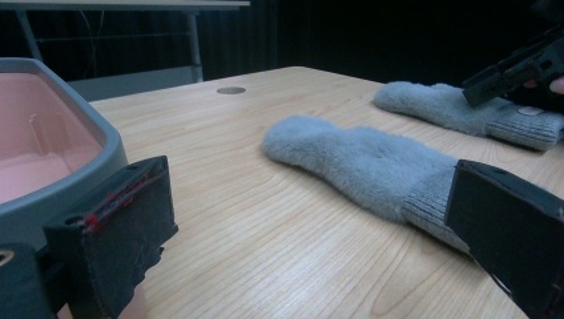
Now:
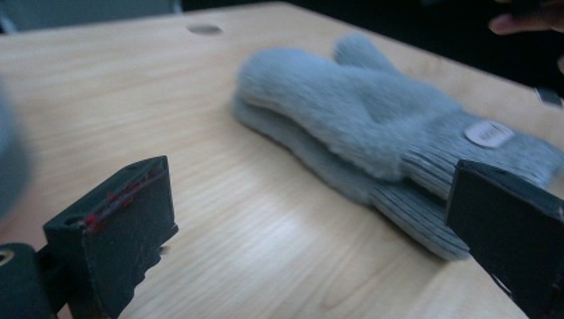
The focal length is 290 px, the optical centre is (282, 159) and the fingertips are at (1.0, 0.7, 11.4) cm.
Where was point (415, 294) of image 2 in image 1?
[465, 301]
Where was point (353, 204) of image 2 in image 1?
[387, 222]
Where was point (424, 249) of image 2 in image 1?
[468, 258]
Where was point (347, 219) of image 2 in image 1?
[385, 236]
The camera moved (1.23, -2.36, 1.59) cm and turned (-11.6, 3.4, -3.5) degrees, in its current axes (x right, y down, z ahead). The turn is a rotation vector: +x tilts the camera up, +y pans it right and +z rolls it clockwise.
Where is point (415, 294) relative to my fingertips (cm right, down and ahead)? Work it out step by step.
Match in image 1: (465, 301)
Lens distortion: small
Without the rotation = (465, 301) rotated by (11.6, -3.4, 3.5) degrees = (423, 240)
Shift in y = 240 - 294 = -54 px
Pixels from centre = 240 - 159 = 81 px
Depth = (focal length · move down - pixels from centre · move ahead) / shift = (290 · (-2.36) - 81 · 1.59) / (-54) = (-684.4 - 128.79) / (-54) = -813.19 / (-54) = 15.1 cm
Right of the camera = (x - centre x) · depth / focal length = (415 - 282) · 15.1 / 290 = 6.9 cm
Down from the camera = (y - centre y) · depth / focal length = (294 - 159) · 15.1 / 290 = 7.0 cm
Offset = (right, down, depth) - fingertips = (6.9, 7.0, 15.1) - (1.0, 0.7, 11.4) = (5.9, 6.3, 3.7) cm
Would closing now pinch that exact spot? no
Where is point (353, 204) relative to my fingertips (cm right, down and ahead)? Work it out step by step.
Match in image 1: (387, 222)
Lens distortion: small
Without the rotation = (387, 222) rotated by (11.6, -3.4, 3.5) degrees = (364, 167)
Shift in y = 167 - 204 = -37 px
Pixels from centre = 167 - 159 = 8 px
Depth = (focal length · move down - pixels from centre · move ahead) / shift = (290 · (-2.36) - 8 · 1.59) / (-37) = (-684.4 - 12.72) / (-37) = -697.12 / (-37) = 18.8 cm
Right of the camera = (x - centre x) · depth / focal length = (353 - 282) · 18.8 / 290 = 4.6 cm
Down from the camera = (y - centre y) · depth / focal length = (204 - 159) · 18.8 / 290 = 2.9 cm
Offset = (right, down, depth) - fingertips = (4.6, 2.9, 18.8) - (1.0, 0.7, 11.4) = (3.6, 2.2, 7.4) cm
Would closing now pinch that exact spot? no
